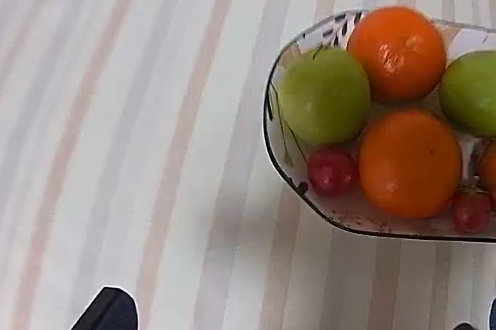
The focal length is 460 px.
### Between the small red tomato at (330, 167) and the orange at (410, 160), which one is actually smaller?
The small red tomato.

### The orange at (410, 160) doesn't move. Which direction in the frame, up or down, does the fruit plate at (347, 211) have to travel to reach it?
Up.

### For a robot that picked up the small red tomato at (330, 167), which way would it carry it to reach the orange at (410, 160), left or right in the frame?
Right.

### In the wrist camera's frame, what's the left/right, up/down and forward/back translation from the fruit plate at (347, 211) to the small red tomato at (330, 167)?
0.010 m left, 0.025 m up and 0.004 m back.

